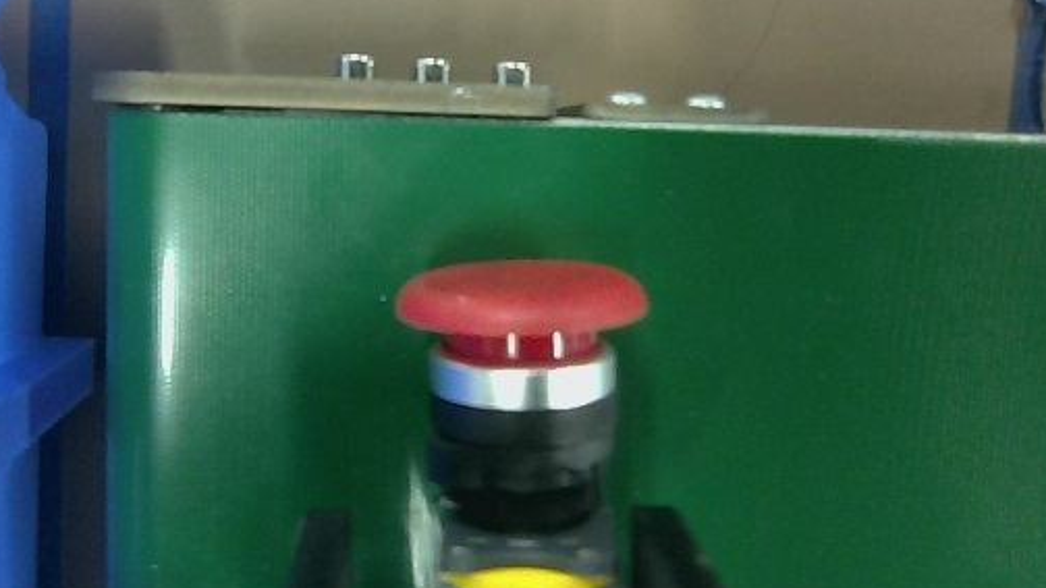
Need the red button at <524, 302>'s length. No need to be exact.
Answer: 4 cm
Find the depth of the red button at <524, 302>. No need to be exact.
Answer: 15 cm
